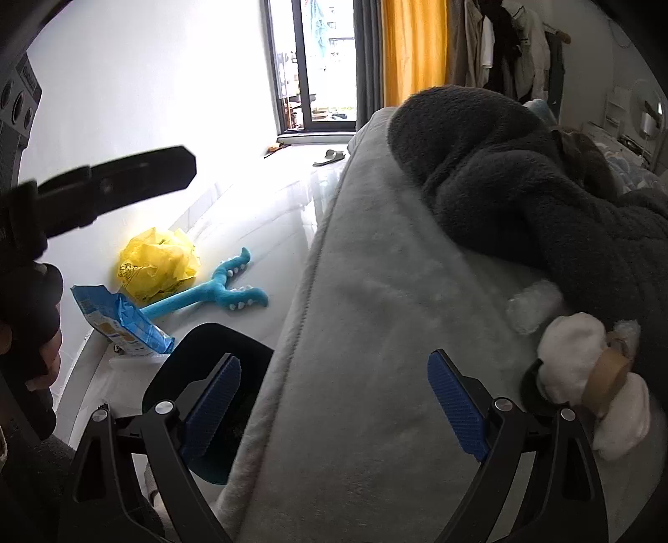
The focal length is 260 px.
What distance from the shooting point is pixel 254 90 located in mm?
1450

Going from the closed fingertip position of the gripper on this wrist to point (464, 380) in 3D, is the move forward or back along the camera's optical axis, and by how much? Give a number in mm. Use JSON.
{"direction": "back", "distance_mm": 45}

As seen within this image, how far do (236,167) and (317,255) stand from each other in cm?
154.8

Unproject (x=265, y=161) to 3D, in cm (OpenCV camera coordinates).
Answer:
(-49.8, -88.2, 169.6)

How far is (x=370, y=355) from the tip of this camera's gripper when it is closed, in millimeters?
51

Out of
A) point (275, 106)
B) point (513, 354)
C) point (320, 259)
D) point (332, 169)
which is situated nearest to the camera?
point (513, 354)

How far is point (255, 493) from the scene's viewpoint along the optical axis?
0.357 feet

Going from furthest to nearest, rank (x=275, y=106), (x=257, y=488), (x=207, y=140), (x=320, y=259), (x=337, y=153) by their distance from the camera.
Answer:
(x=275, y=106) → (x=337, y=153) → (x=207, y=140) → (x=320, y=259) → (x=257, y=488)

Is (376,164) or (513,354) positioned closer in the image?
(513,354)

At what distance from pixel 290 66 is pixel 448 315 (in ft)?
7.698

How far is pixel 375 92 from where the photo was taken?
1.366 meters

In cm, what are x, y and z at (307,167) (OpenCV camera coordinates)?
(-17.0, -73.7, 153.2)

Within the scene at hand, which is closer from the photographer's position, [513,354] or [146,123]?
[513,354]

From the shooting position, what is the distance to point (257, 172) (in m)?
1.561

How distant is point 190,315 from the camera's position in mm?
766

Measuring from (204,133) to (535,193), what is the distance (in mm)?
1490

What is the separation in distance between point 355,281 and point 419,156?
0.613ft

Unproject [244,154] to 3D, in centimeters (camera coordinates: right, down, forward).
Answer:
(-61.7, -88.3, 154.6)

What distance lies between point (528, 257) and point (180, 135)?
54.39 inches

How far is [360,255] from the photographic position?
0.818 ft

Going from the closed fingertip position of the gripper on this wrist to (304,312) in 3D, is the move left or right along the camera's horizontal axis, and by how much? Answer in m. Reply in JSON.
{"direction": "left", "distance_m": 0.025}

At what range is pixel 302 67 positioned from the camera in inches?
60.89

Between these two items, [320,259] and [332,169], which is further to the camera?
[332,169]

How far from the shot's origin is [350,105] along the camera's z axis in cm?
183.1

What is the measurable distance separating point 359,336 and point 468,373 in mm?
84

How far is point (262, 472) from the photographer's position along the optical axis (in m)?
0.120

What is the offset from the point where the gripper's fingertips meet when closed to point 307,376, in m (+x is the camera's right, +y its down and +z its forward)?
(-0.019, 0.029, 0.038)
